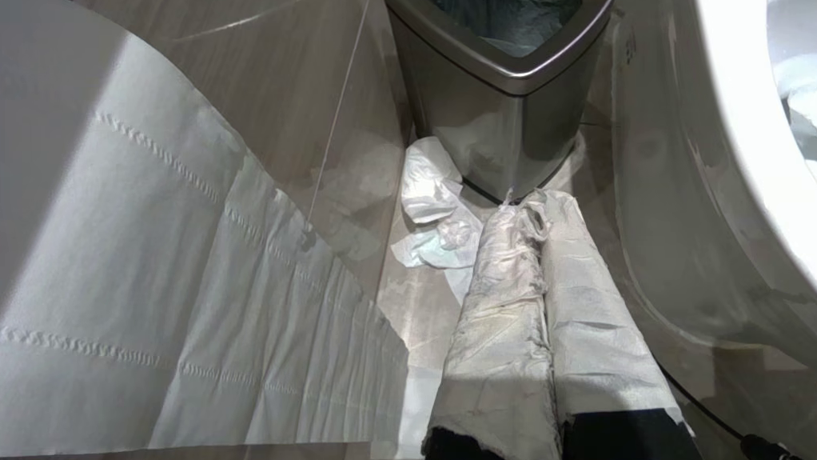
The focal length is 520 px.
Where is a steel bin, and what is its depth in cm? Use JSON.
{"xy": [497, 66], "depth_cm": 50.2}
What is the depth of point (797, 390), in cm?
67.8
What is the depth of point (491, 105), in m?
0.554
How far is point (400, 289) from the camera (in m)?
0.718
